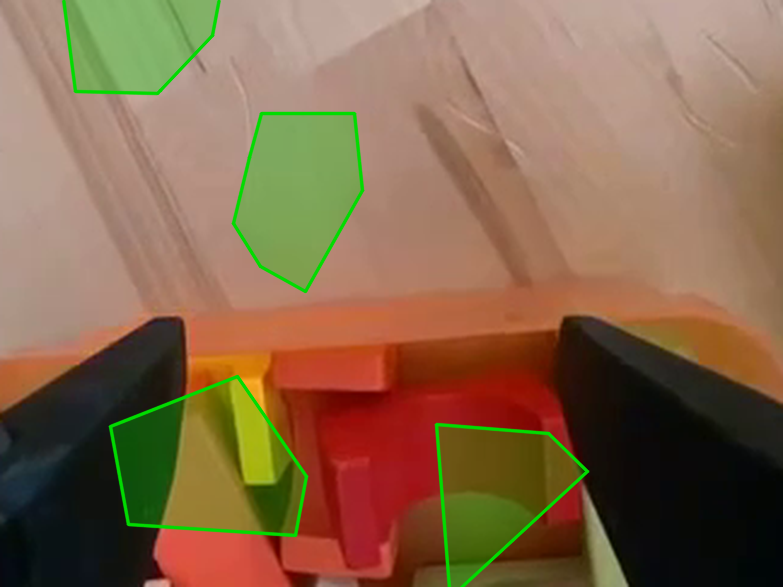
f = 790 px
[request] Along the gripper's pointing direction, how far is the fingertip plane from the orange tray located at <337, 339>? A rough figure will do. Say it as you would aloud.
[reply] seven centimetres
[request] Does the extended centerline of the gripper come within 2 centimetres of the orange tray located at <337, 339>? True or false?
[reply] false
